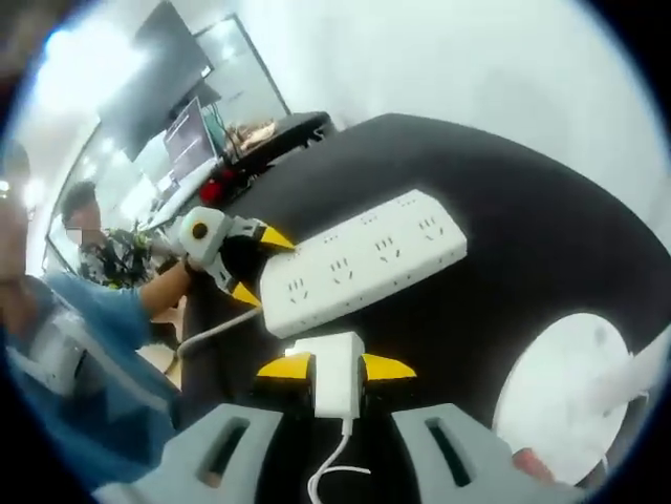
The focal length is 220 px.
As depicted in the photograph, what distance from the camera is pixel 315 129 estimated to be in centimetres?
121.3

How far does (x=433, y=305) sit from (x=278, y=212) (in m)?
0.324

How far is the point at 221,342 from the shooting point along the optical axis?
23.9 cm

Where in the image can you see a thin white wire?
(328, 467)

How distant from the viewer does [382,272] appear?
0.188 meters

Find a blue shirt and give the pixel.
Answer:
(117, 314)

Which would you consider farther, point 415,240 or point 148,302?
point 148,302

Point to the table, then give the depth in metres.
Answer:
(503, 168), 0.253 metres

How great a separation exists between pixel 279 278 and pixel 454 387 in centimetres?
18.9

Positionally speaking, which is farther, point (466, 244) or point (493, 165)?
point (493, 165)

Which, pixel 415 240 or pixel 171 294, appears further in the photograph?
pixel 171 294

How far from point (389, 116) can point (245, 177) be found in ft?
3.085

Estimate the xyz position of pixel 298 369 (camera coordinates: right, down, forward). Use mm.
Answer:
(-16, 48, 84)

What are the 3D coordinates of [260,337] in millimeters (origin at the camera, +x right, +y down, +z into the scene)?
(-85, 91, 224)

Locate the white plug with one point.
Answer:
(338, 378)

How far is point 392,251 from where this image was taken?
7.71 inches

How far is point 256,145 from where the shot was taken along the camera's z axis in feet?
3.947

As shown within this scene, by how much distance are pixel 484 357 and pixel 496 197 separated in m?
0.199

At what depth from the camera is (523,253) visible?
0.537ft

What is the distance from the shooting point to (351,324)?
0.644 feet

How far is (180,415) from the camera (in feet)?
0.578
